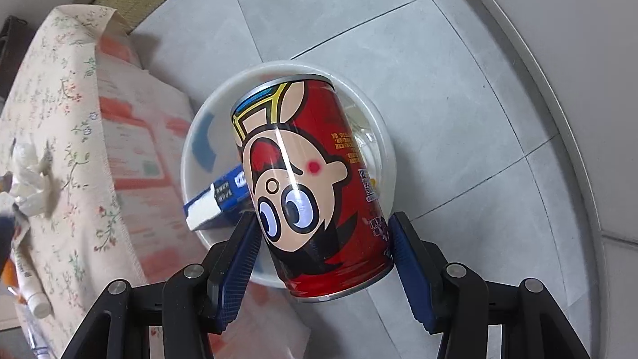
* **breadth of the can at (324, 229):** 4.7 centimeters
